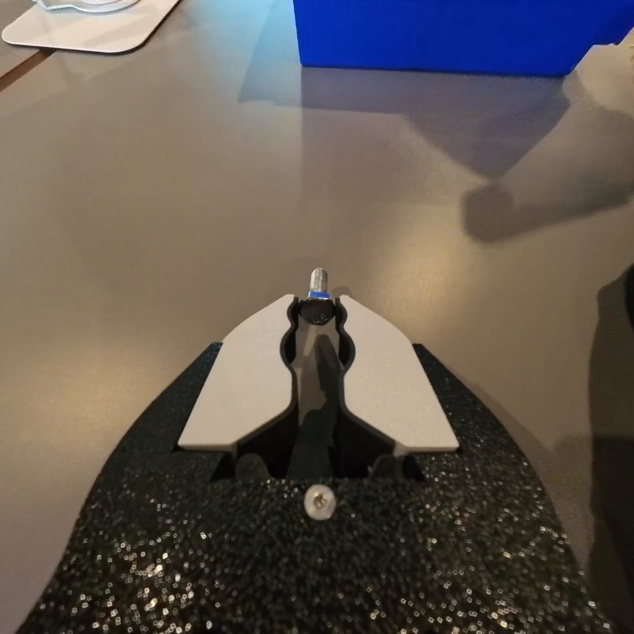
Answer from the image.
> Camera distance of the point at (532, 122) in inches?
9.4
> Does the point at (135, 312) sit beyond the 3.3 inches mark from the camera?
Yes.
> Which one's further back, the point at (630, 122) or the point at (449, 426)?
point at (630, 122)
> Work out how far the point at (491, 500) is from the camera's viewpoint. Give it in inches.
2.1
